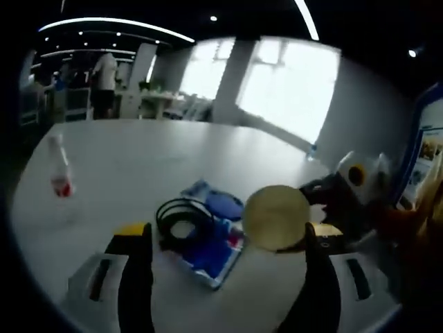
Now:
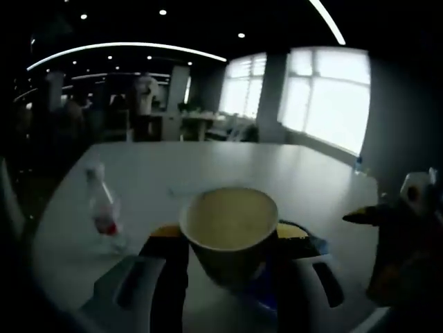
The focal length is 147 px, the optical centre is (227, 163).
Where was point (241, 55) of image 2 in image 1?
[210, 37]
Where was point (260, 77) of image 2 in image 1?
[224, 60]
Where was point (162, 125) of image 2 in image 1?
[121, 104]
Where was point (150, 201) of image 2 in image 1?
[101, 171]
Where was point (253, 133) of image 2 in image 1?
[210, 114]
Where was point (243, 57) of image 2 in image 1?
[211, 39]
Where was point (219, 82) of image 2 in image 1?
[183, 63]
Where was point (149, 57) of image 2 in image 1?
[118, 34]
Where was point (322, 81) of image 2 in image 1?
[286, 70]
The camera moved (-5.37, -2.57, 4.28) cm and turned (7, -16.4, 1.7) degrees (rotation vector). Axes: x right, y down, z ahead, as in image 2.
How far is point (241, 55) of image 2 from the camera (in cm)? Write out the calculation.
In image 1: (210, 37)
Lens distortion: too large to triangulate
Depth ≈ 343.2 cm
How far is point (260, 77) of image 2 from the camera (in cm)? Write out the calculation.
In image 1: (224, 60)
Lens distortion: too large to triangulate
Depth ≈ 302.4 cm
